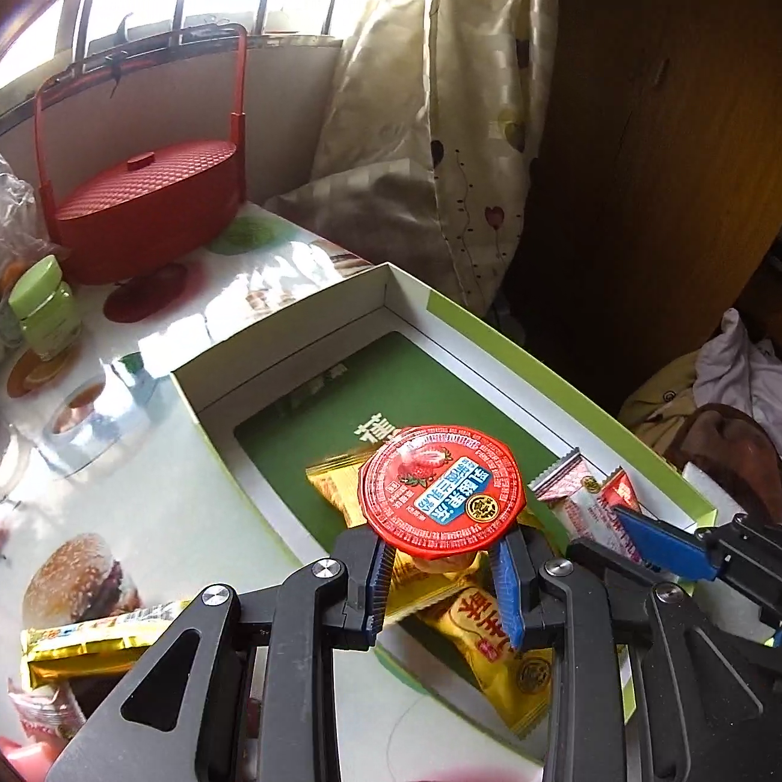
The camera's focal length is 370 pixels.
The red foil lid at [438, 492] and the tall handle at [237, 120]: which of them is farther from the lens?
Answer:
tall handle
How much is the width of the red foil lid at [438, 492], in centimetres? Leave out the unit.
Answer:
4.6
